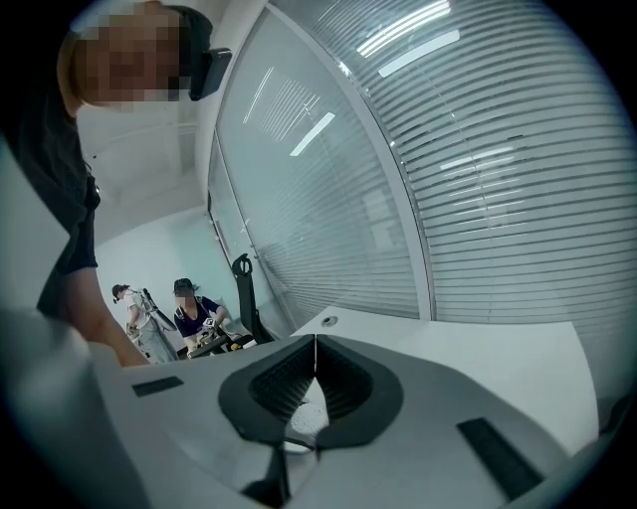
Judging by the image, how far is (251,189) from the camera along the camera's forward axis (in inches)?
32.37

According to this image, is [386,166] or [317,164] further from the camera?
[317,164]

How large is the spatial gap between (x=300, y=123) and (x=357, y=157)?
0.883 ft

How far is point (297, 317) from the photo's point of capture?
3.409 ft

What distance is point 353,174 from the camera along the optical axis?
1.227ft

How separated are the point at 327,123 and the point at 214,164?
1543 millimetres

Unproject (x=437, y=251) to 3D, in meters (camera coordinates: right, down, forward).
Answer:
(0.279, -0.015, 0.298)

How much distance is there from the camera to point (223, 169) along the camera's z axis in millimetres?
1054

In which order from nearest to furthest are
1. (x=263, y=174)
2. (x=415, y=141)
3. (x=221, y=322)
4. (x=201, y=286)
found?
1. (x=415, y=141)
2. (x=263, y=174)
3. (x=221, y=322)
4. (x=201, y=286)

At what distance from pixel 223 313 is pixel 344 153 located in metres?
1.44

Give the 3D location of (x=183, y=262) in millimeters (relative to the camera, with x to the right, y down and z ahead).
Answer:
(-2346, 94, 2089)

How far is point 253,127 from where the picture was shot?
0.59m

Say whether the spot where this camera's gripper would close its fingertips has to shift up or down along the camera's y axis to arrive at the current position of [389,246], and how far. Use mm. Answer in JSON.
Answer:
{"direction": "up", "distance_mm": 84}

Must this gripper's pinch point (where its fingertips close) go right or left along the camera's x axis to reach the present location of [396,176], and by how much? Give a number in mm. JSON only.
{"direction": "right", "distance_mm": 180}

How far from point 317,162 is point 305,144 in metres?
0.09

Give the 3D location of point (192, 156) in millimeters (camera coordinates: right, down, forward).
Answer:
(-2468, -1982, 2081)

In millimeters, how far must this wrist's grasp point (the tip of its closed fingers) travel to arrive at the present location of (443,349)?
339

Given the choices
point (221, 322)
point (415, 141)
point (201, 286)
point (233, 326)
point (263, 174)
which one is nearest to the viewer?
point (415, 141)

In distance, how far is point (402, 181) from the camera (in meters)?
0.28

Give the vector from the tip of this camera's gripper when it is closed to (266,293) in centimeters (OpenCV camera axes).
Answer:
(-46.4, 27.4, 118.1)

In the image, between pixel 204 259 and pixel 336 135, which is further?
pixel 204 259

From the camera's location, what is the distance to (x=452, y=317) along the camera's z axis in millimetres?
301

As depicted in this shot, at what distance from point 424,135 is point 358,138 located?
16.2 centimetres

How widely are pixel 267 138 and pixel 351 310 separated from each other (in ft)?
2.71

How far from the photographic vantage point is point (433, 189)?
259 mm

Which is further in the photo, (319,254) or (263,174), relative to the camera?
(263,174)

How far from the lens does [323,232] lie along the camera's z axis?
0.54 meters
